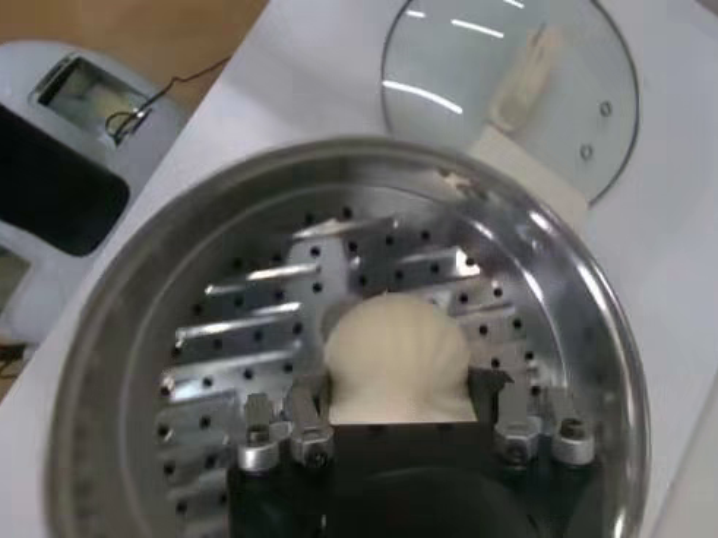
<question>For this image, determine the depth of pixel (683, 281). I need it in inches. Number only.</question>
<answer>19.6</answer>
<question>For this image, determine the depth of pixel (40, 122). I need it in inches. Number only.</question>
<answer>37.6</answer>
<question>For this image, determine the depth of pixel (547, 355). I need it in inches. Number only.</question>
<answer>12.0</answer>
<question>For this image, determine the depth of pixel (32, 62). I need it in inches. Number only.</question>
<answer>38.7</answer>
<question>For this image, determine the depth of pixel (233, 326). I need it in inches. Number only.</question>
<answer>12.1</answer>
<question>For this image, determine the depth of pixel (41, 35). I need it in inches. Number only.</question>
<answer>47.1</answer>
